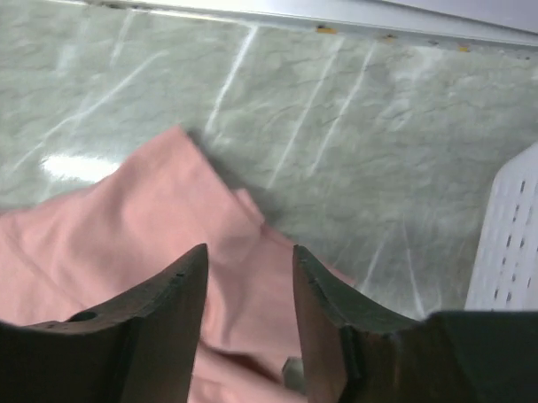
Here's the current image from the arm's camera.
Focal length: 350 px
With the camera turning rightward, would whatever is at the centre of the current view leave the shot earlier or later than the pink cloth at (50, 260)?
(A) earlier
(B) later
(B) later
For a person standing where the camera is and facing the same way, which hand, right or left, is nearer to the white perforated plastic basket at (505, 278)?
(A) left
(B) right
(B) right
